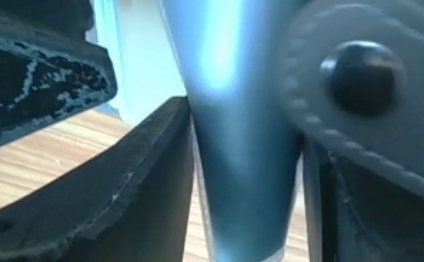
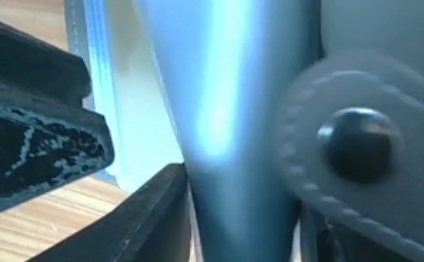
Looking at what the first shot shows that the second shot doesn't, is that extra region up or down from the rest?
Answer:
Down
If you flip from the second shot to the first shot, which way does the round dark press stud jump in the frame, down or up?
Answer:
Up
